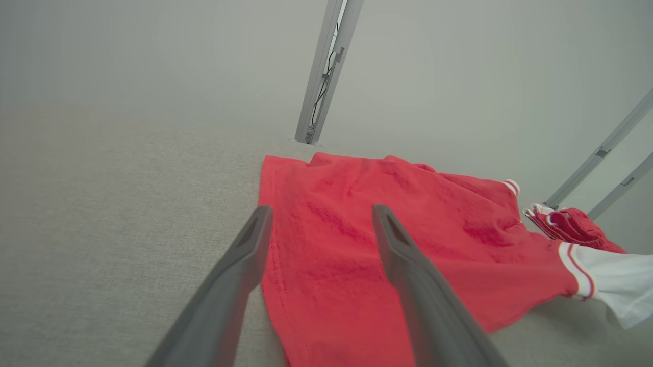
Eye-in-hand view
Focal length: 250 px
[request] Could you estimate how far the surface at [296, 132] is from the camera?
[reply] Depth: 73.5 cm.
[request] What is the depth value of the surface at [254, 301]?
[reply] Depth: 18.3 cm.
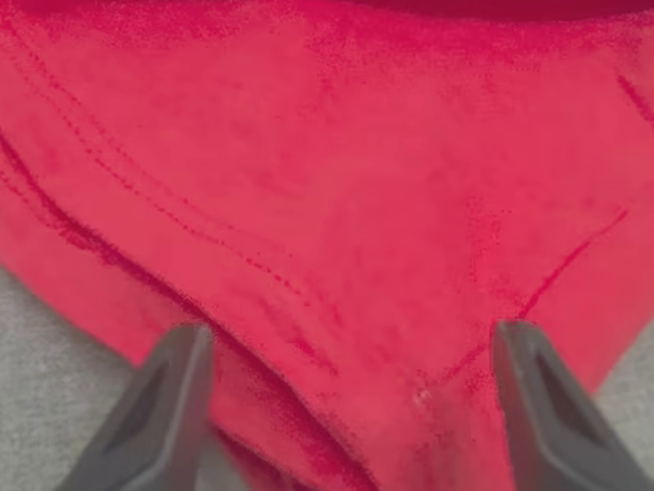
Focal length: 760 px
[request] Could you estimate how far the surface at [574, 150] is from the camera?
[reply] Depth: 16.9 cm.
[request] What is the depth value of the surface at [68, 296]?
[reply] Depth: 13.0 cm.
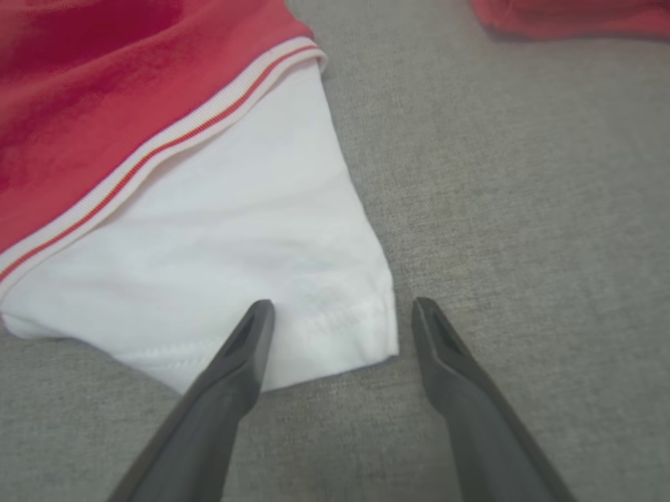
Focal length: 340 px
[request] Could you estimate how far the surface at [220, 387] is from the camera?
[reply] Depth: 7.1 cm.
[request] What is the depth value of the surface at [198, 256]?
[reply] Depth: 10.9 cm.
